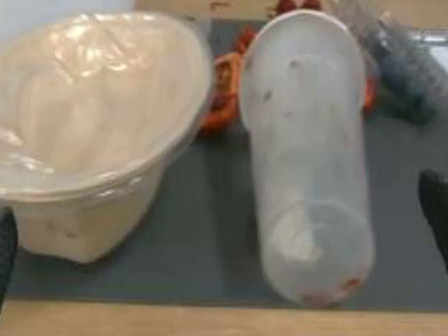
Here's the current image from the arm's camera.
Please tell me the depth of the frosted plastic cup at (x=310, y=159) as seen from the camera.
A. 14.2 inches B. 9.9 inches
B
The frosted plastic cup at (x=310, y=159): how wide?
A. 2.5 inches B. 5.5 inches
A
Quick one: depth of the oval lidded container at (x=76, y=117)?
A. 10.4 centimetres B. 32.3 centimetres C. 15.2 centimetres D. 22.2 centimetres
B
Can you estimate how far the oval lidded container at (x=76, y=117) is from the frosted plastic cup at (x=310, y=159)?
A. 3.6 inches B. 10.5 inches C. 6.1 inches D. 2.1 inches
C
